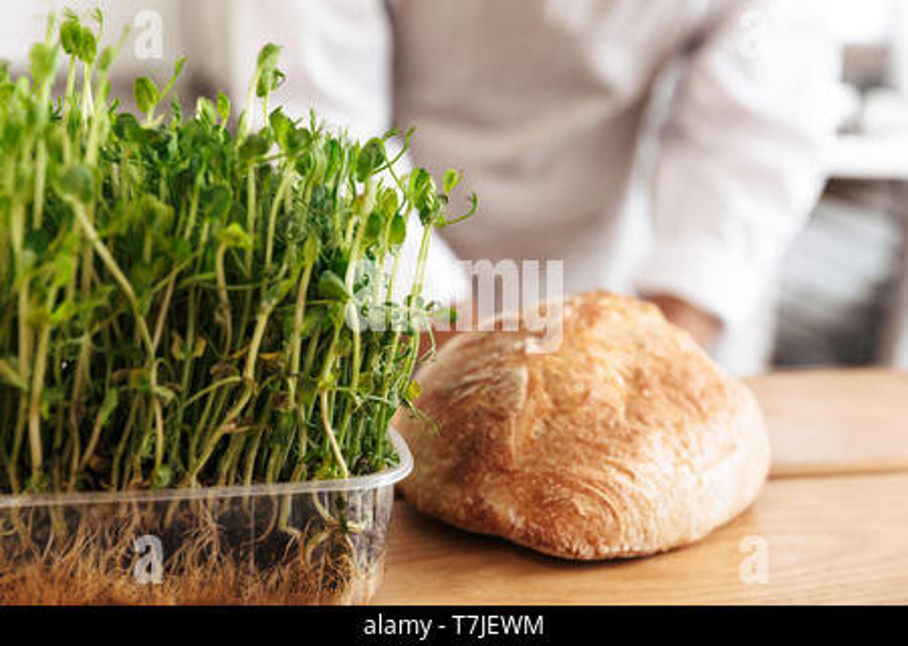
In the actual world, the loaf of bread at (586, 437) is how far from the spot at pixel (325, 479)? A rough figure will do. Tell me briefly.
Roughly 179 millimetres.

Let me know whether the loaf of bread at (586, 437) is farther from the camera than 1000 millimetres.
no

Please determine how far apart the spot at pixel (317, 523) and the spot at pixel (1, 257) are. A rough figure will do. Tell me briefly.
Looks like 206 millimetres.

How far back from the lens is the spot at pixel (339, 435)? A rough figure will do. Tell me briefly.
Depth: 733 millimetres.

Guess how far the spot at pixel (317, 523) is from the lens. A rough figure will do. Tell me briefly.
That's 728 millimetres.

